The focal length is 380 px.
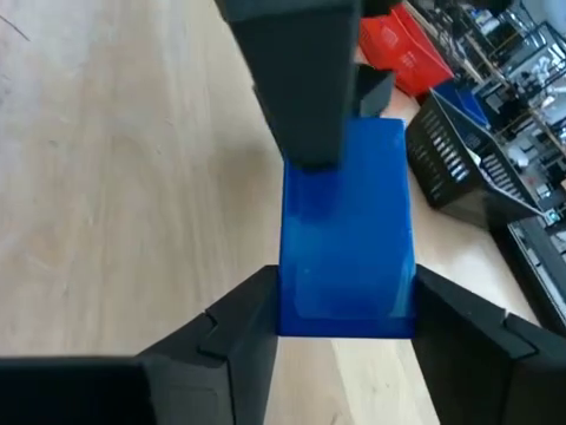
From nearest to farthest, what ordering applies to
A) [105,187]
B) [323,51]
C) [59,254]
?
[323,51] < [59,254] < [105,187]

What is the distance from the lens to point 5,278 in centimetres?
10.2

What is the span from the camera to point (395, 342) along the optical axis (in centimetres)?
19.4

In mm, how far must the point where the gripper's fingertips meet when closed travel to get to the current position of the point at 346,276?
13

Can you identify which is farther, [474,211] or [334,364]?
[474,211]

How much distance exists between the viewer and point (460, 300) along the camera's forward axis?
0.08 meters

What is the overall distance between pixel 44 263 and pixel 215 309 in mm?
63

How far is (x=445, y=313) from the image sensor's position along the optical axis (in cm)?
7.8

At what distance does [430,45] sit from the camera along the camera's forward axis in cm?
51.3

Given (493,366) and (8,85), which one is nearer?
(493,366)

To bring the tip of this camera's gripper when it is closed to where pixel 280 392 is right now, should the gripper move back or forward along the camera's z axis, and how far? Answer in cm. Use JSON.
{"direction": "forward", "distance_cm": 2.6}

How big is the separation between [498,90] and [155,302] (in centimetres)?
515.1

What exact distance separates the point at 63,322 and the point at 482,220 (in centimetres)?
36.8

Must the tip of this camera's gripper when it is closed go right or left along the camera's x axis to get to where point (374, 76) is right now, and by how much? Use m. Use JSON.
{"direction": "right", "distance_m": 0.022}

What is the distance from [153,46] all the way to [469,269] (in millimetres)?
285

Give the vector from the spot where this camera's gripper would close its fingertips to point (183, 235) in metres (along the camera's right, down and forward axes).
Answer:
(-0.054, -0.010, 0.038)

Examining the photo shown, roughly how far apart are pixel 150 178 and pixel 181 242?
0.03 meters

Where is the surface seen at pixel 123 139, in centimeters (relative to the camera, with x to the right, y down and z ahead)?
(-6.2, -2.8, 15.2)

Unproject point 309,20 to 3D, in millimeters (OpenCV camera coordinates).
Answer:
(6, -42, 84)

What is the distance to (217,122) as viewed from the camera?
199 mm

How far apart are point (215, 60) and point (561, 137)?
4595 millimetres

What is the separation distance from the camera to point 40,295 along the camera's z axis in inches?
4.13

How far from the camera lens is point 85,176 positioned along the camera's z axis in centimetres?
13.3

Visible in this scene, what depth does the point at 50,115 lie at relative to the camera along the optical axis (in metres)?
0.14

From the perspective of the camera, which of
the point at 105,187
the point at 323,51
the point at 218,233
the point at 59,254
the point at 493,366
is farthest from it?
the point at 218,233

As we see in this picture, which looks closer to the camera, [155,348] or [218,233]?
[155,348]

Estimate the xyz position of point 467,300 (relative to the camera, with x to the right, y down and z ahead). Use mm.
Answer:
(39, 19, 79)
